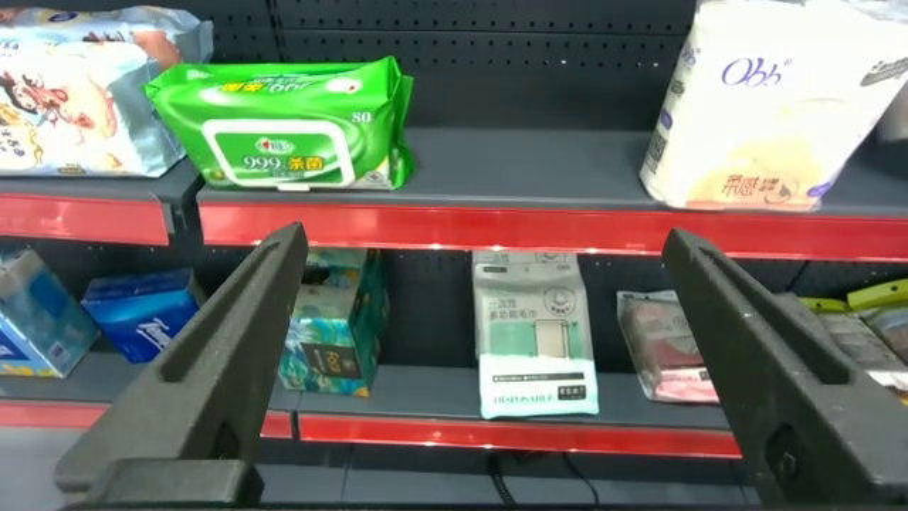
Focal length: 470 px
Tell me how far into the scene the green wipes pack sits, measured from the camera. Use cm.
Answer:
36 centimeters
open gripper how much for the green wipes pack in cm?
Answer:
10 centimeters
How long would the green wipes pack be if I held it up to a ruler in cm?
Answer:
18 centimeters
